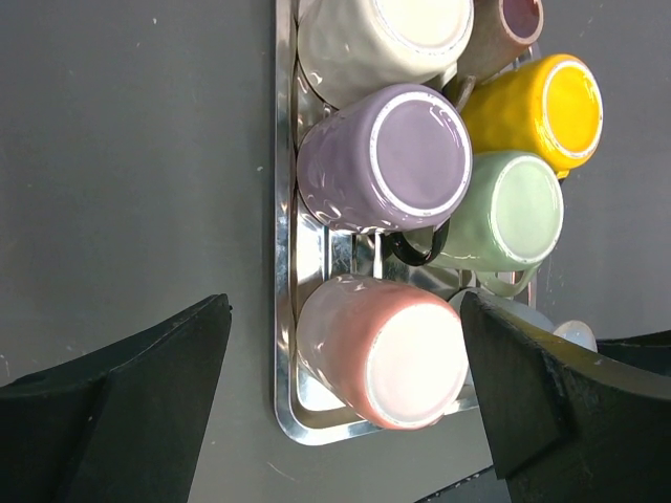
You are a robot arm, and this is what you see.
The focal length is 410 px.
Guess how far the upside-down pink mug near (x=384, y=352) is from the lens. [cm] I'd estimate 22.0 cm.
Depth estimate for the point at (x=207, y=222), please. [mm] Around 264 mm.
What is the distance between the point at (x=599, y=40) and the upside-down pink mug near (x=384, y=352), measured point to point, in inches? Just about 17.5 in.
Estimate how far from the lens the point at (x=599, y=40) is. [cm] 44.1 cm or so.
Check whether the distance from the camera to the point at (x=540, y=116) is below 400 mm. yep
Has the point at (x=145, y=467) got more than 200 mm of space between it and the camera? nope
